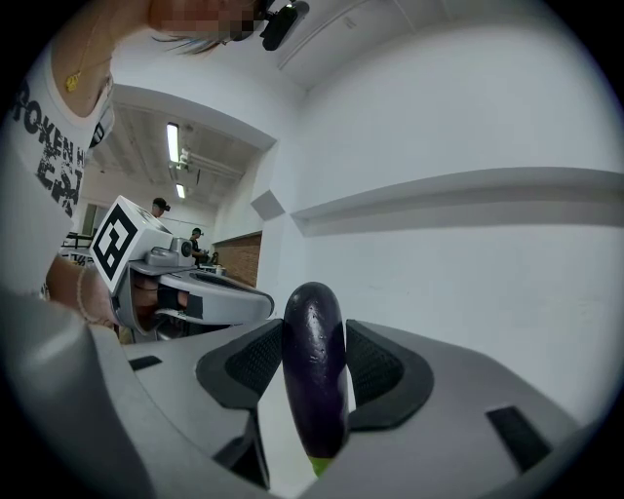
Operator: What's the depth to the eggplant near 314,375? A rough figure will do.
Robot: The distance from the camera to the eggplant near 314,375 is 3 inches.
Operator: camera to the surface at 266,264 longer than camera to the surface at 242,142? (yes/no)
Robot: No
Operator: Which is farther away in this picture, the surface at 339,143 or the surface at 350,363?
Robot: Comparing how far the surface at 339,143 and the surface at 350,363 are from the camera, the farther is the surface at 339,143.
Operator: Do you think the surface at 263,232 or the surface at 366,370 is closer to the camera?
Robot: When the surface at 263,232 and the surface at 366,370 are compared by distance to the camera, the closer is the surface at 366,370.
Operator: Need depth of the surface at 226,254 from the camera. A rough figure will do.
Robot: From the viewpoint of this photo, the surface at 226,254 is 143 inches away.
